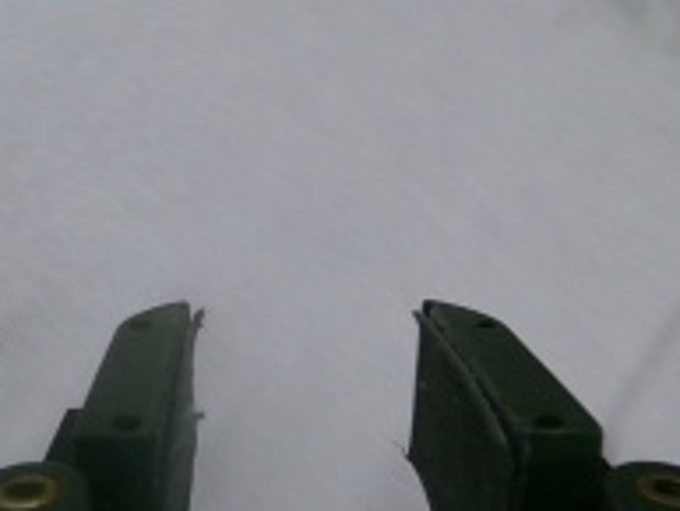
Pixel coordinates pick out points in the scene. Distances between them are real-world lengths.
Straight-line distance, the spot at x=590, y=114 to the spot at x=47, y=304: 214 mm.
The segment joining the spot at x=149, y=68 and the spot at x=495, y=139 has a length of 115 mm.
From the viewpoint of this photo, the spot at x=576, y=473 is 77 mm away.
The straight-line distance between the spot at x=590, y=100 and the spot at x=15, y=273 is 223 mm.
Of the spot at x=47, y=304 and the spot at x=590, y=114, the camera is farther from the spot at x=590, y=114.
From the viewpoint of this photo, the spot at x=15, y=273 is 163 mm away.
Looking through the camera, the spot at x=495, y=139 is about 265 mm away.
